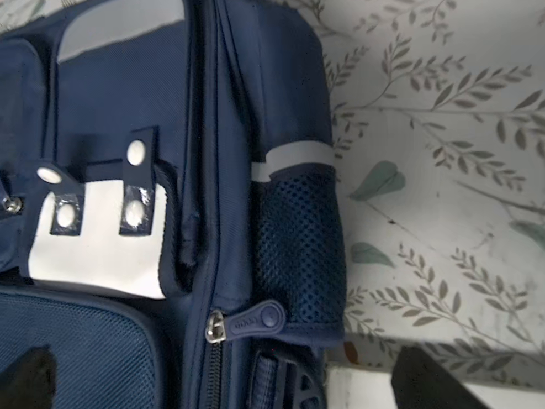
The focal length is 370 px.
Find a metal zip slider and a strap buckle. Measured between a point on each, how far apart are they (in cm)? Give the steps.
Metal zip slider: pixel (262, 321), depth ≈ 16.5 cm
Strap buckle: pixel (287, 397), depth ≈ 15.5 cm
Offset in the image plane ≈ 2.7 cm
Depth offset = 16.5 − 15.5 = 1.0 cm
Distance = √(offset in the image plane² + depth offset²) = √(2.7² + 1.0²) = 2.9 cm
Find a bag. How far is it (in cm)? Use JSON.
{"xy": [115, 223], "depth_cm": 22.1}
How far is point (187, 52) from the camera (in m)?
0.218
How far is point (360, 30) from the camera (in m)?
0.248
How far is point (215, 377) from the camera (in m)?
0.169
